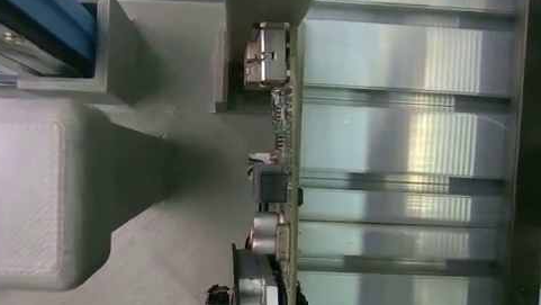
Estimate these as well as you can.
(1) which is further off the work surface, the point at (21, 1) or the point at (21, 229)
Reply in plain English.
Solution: The point at (21, 229) is higher.
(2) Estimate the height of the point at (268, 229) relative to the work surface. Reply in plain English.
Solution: Its height is 6.9 cm.
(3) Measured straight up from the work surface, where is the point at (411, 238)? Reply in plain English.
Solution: Its height is 0.0 cm.
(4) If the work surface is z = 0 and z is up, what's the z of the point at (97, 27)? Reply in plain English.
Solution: It's 4.0 cm up.
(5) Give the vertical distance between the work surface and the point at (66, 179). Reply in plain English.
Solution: It's 14.1 cm up.
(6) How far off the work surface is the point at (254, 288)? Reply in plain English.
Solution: It's 8.4 cm up.
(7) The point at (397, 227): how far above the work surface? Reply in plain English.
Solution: Its height is 0.0 cm.
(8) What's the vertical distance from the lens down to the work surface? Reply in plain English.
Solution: It's 20.2 cm up.
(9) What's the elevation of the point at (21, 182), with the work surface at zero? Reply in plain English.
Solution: It's 14.1 cm up.
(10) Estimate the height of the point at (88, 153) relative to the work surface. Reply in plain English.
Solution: It's 13.8 cm up.
